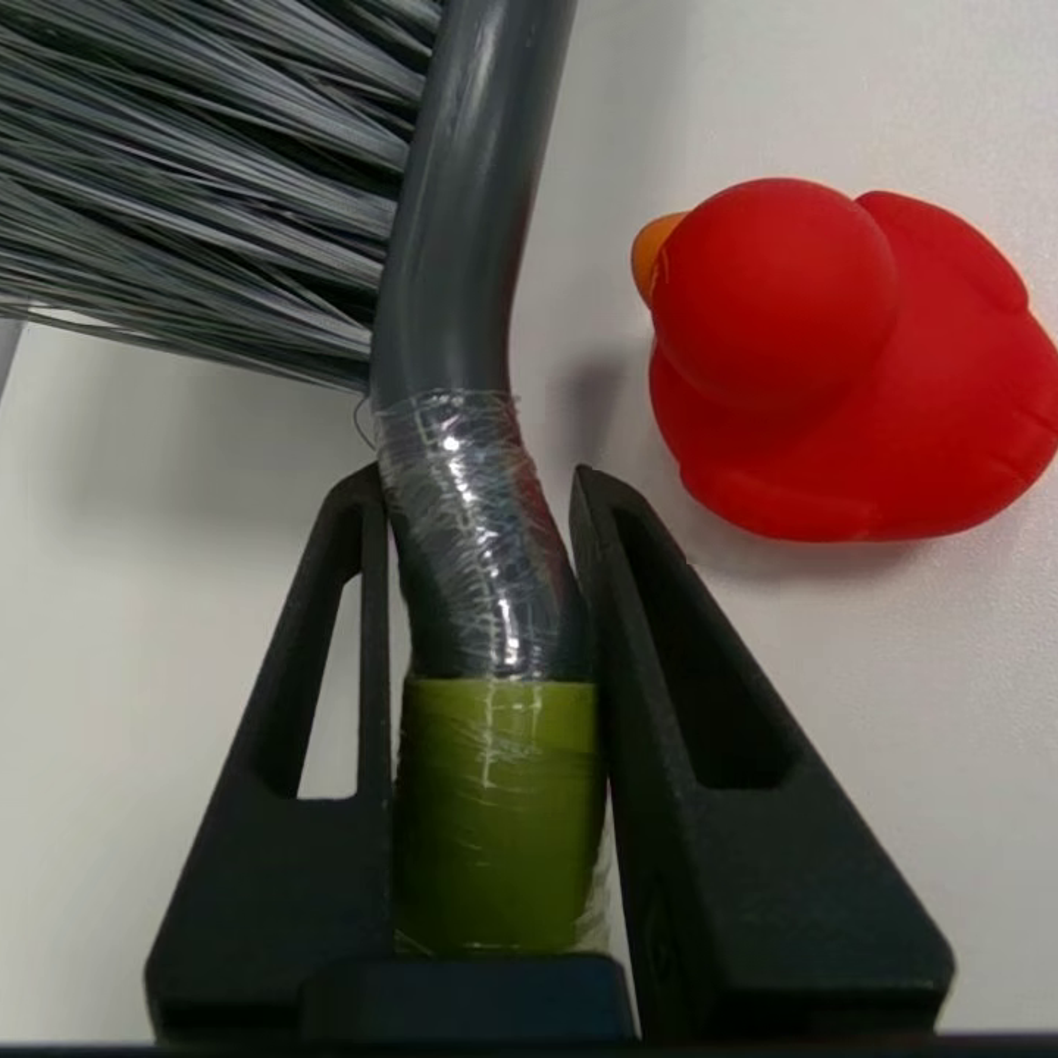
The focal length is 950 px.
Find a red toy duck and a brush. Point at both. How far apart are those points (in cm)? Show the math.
Red toy duck: at (857, 365), depth ≈ 11.3 cm
Brush: at (316, 247), depth ≈ 11.8 cm
Gap in the image plane ≈ 6.7 cm
Depth gap = 11.8 − 11.3 = 0.5 cm
Straight-line distance = √(gap in the image plane² + depth gap²) = √(6.7² + 0.5²) = 6.7 cm
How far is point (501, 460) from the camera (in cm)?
9.8
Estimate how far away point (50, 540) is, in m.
0.208
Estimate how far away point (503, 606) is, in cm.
9.3
